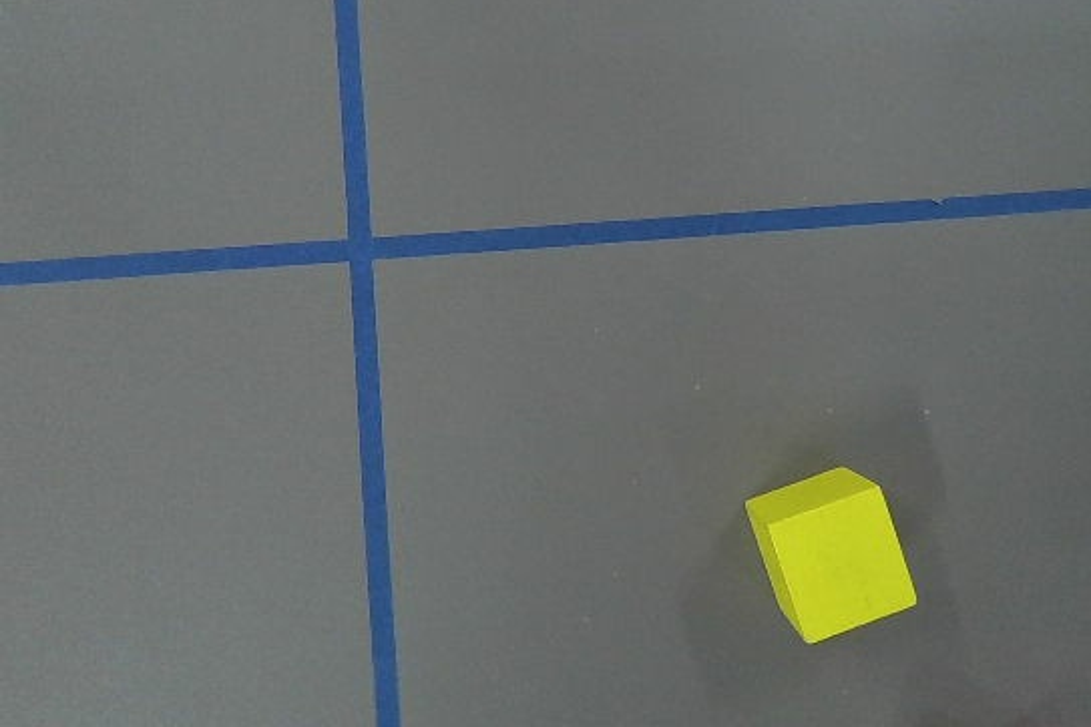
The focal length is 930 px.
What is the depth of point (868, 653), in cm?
42.5
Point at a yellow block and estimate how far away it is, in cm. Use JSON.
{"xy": [824, 527], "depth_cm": 37.9}
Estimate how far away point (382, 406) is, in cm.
41.2
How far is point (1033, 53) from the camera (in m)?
0.450
